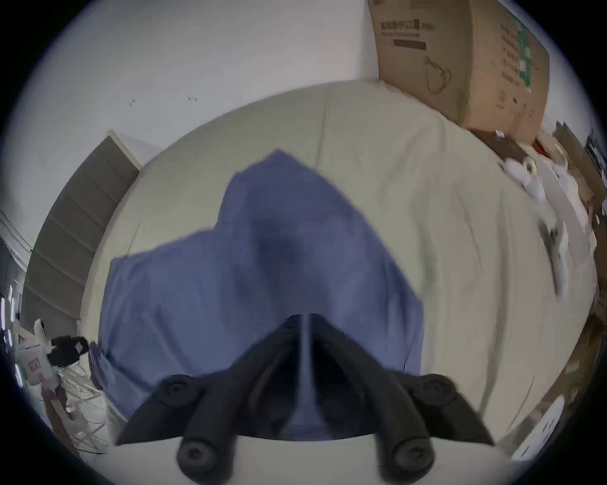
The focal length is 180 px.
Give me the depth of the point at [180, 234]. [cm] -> 23.0
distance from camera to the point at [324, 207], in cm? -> 19.7
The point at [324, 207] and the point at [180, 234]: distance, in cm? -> 21.2
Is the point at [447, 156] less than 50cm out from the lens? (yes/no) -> yes
